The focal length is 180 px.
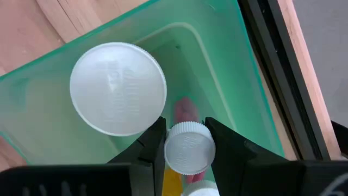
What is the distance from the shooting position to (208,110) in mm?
160

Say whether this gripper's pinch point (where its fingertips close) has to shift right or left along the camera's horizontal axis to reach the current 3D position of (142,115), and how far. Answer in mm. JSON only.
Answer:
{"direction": "left", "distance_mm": 25}

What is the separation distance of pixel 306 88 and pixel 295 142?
0.056m

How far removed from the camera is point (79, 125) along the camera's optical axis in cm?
15.7

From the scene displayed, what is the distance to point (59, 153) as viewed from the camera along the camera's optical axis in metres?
0.163

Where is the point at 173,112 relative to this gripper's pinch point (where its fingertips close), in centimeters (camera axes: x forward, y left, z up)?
(5.0, 1.1, 0.4)

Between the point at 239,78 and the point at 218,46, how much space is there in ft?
0.110

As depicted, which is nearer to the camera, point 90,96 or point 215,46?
point 90,96

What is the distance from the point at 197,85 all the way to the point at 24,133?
158 millimetres

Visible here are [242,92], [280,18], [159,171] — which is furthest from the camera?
[242,92]

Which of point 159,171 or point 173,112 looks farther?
point 173,112

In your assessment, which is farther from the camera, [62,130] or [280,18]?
[62,130]

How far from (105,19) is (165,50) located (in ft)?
0.166

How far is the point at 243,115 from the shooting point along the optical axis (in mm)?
163

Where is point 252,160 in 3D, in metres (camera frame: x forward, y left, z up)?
(0.059, -0.027, -0.021)

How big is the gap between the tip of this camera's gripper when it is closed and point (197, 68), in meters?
0.059

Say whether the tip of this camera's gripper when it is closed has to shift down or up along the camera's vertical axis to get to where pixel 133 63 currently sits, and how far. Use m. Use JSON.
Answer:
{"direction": "up", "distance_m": 0.033}

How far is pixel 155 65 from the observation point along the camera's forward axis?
0.263 ft

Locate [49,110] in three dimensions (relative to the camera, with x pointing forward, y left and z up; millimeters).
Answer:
(151, 106, -12)

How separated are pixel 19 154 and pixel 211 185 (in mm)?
172

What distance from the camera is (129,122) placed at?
8.6 cm

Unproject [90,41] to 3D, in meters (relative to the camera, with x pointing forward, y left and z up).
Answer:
(0.138, 0.064, 0.043)

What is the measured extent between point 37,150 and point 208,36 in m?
0.182

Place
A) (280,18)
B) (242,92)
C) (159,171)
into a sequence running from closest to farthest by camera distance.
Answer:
(159,171)
(280,18)
(242,92)

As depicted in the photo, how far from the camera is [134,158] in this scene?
6.2cm

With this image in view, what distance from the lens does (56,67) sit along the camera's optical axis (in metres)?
0.142

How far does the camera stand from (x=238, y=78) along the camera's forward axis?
15.3cm
